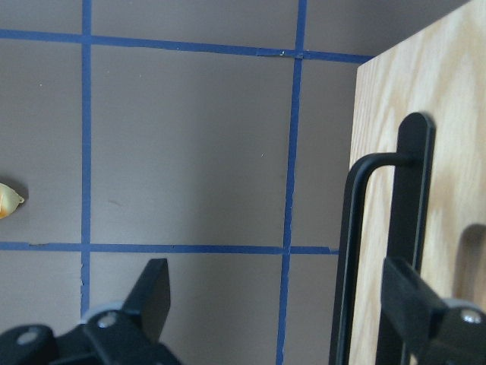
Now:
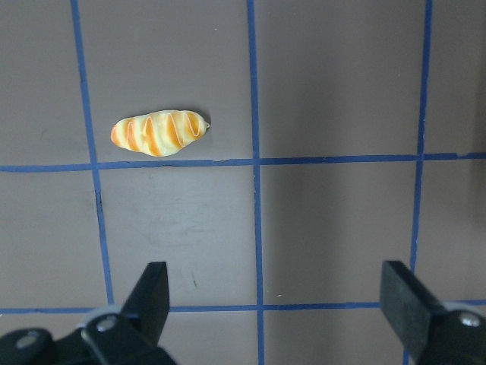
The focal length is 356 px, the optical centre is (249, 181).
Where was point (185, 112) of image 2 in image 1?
out of view
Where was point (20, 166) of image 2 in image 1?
out of view
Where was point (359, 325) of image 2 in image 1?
out of view
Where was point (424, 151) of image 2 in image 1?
[291, 244]
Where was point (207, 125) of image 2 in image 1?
[20, 201]
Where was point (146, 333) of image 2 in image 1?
on the gripper
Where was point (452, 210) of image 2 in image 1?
[325, 313]
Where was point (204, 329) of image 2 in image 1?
out of view
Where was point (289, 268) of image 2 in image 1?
out of view
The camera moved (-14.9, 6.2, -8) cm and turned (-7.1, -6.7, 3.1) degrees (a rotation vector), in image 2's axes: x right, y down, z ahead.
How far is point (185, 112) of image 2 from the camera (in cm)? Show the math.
Same point in image 1: out of view, so can't triangulate
Depth by eye: about 48.4 cm
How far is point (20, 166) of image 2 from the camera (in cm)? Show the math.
Same point in image 1: out of view, so can't triangulate
Depth by eye: about 52.8 cm
